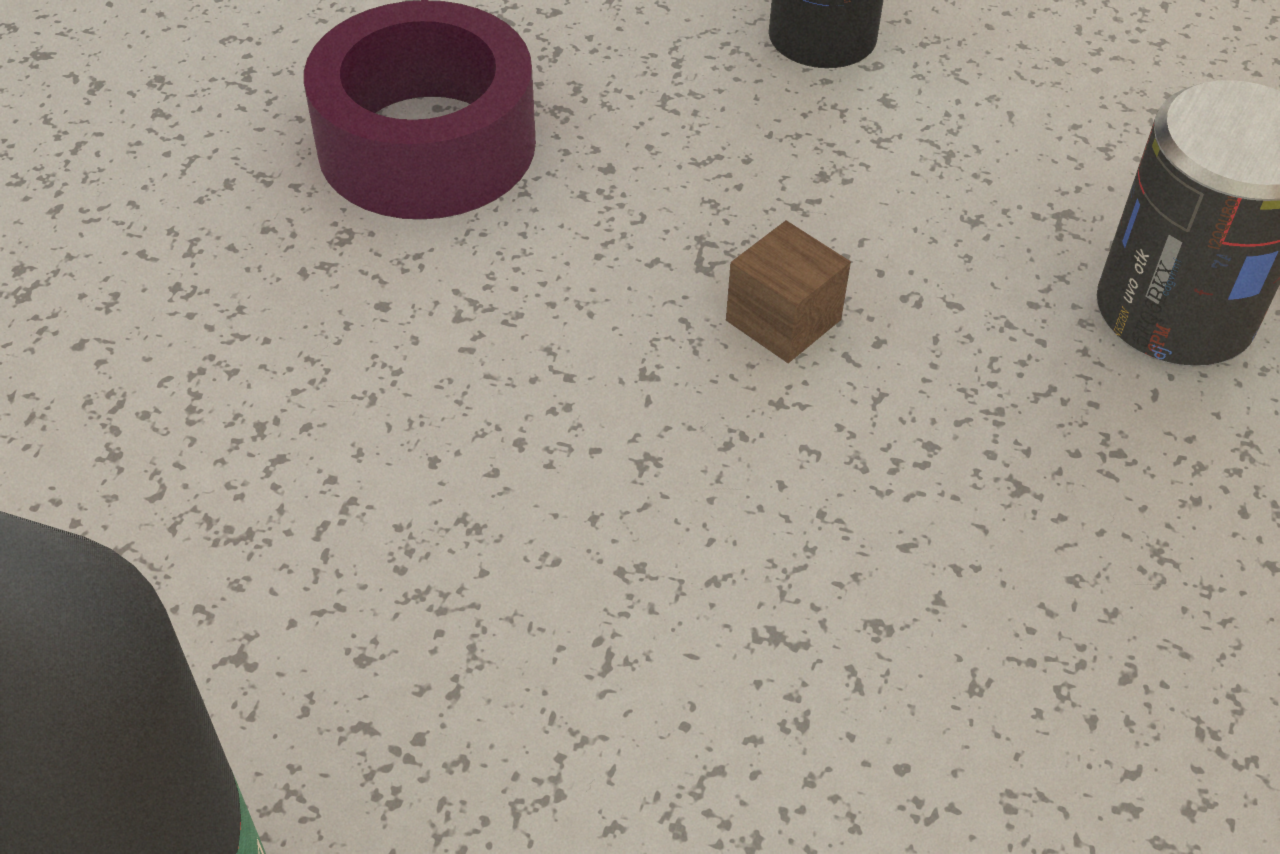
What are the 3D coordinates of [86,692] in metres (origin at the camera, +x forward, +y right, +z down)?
(0.319, -0.113, 0.054)

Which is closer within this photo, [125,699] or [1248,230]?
[125,699]

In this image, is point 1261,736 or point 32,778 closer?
point 32,778

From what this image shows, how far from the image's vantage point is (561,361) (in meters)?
0.712

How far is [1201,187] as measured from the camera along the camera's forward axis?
63.7 cm

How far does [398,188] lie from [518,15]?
172 millimetres

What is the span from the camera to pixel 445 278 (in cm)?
74.4

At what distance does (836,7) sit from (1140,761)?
0.421 metres

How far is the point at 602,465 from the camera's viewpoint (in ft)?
2.213

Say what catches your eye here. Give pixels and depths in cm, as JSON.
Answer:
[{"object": "can", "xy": [1199, 228], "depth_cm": 65.1}]

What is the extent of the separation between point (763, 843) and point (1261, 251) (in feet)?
1.056

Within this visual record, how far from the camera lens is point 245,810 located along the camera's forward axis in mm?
416

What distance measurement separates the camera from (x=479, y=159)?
0.752 m

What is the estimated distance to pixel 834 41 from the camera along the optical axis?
2.736ft

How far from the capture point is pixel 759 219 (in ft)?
2.534

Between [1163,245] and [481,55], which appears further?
[481,55]

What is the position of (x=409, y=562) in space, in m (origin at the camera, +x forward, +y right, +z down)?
(0.642, -0.094, 0.055)

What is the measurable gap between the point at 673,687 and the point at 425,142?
0.288 m
